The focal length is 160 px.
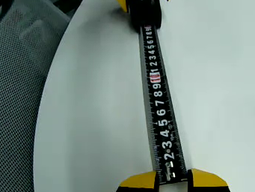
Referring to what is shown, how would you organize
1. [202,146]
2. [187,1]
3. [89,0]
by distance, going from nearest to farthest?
[202,146]
[187,1]
[89,0]

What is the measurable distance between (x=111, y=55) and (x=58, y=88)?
0.286 ft

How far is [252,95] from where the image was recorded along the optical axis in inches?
4.80

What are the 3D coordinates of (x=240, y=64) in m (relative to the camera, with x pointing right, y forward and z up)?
(0.124, 0.142, 0.035)

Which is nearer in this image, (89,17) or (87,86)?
(87,86)

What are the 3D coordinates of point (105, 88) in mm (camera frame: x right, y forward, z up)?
(-25, 183, 9)

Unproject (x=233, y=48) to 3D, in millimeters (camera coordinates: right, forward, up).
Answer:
(124, 154, 59)

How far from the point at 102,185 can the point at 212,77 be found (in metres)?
0.154

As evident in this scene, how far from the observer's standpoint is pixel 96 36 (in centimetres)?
24.2

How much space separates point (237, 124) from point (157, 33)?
0.154 m

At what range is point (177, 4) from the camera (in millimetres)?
228

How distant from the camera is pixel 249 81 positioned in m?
0.129

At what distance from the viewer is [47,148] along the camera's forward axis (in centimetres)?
17.1

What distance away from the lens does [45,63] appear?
291 mm

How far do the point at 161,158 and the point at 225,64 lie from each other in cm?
12.2

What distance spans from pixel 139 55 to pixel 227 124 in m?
0.128

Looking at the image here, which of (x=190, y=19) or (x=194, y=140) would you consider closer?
(x=194, y=140)

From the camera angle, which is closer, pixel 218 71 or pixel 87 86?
pixel 218 71

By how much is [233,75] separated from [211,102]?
0.042m

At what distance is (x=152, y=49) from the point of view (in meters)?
0.186

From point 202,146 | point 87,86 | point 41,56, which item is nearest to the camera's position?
point 202,146

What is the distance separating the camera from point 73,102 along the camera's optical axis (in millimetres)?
189

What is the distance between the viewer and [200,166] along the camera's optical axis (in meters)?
0.112
